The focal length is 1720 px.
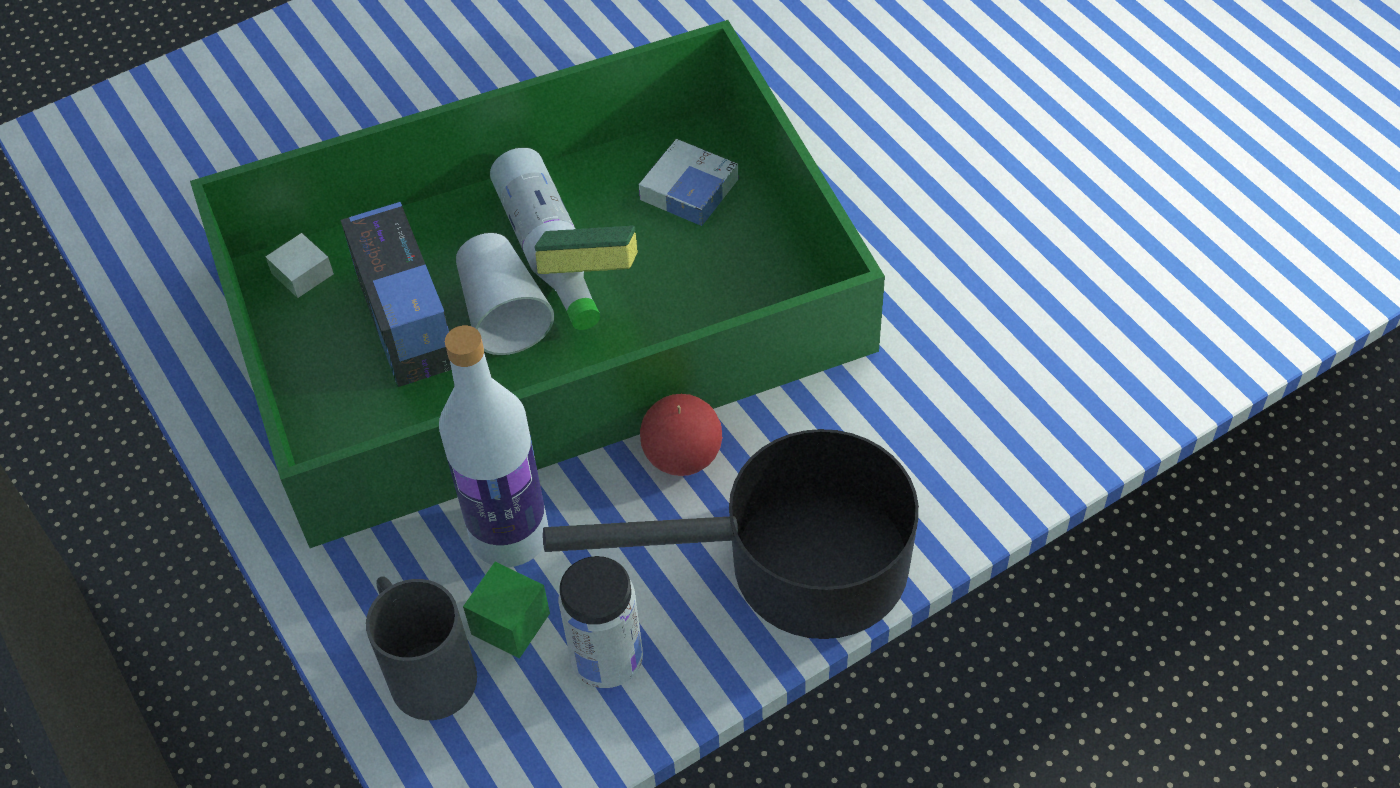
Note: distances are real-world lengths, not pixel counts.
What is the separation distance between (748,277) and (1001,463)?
0.342 m

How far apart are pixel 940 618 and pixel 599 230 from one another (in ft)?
3.384

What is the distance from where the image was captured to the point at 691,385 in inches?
66.05

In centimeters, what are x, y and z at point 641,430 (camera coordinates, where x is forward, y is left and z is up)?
(165.1, 5.6, -3.5)

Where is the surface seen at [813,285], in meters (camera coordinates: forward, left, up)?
(1.809, -0.120, 0.114)

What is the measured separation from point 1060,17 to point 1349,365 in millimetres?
1039

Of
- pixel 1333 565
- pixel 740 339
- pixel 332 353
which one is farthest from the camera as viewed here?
pixel 1333 565

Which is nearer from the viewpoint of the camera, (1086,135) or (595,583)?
(595,583)

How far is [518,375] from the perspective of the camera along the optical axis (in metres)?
1.753

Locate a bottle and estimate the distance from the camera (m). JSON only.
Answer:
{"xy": [537, 216], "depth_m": 1.801}

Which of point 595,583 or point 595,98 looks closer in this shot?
point 595,583

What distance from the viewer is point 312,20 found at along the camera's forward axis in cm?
208.7

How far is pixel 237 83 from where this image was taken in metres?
2.026

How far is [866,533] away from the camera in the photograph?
64.03 inches

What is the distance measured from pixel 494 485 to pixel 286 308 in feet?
1.426

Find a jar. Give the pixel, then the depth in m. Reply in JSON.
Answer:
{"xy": [600, 621], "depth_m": 1.445}

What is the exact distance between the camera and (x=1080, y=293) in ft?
5.885

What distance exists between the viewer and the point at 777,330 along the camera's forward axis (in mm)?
1662

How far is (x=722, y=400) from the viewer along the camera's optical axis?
5.636 ft
